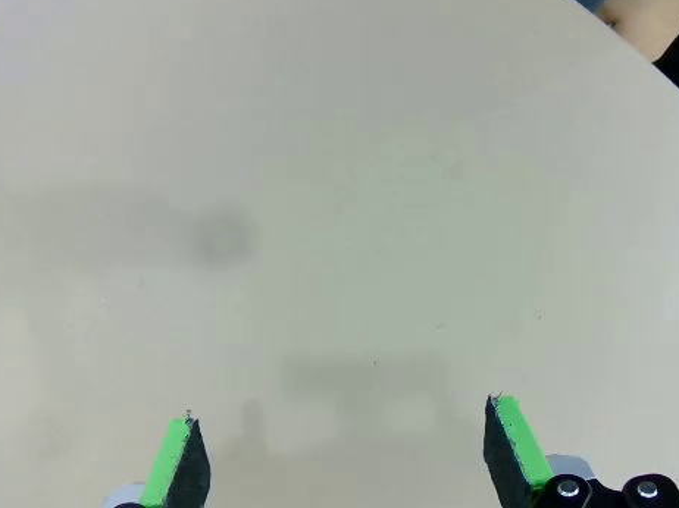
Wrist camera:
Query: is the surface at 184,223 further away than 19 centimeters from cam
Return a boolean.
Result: True
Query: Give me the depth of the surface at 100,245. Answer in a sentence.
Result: The surface at 100,245 is at a depth of 26.7 centimeters.
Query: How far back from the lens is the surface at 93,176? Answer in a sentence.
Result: Along the camera's viewing axis, the surface at 93,176 is 27.3 centimeters out.
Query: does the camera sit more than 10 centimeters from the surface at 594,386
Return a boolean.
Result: True
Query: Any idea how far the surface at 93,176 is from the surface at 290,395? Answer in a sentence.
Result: The vector from the surface at 93,176 to the surface at 290,395 has a length of 15.8 centimeters.
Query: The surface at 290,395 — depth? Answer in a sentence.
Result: The camera is separated from the surface at 290,395 by 25.3 centimeters.
